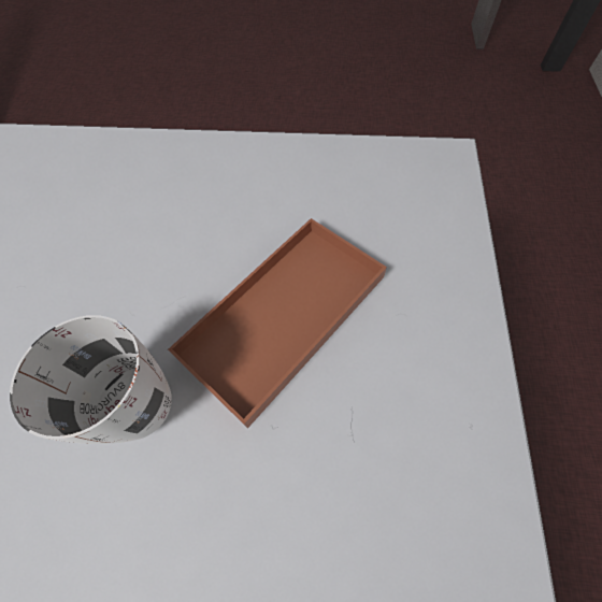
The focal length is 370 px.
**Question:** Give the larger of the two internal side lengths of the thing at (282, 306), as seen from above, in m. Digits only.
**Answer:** 0.16

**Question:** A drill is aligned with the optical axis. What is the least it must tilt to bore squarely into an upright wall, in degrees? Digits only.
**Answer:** 62

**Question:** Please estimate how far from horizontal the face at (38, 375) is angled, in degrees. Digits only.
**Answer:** 87

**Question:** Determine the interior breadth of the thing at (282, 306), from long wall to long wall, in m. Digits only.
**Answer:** 0.08

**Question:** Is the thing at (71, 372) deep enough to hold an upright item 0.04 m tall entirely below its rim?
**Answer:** Yes

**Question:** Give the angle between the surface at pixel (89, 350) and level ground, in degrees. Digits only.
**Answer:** 84

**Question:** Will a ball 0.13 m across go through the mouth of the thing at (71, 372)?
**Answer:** No

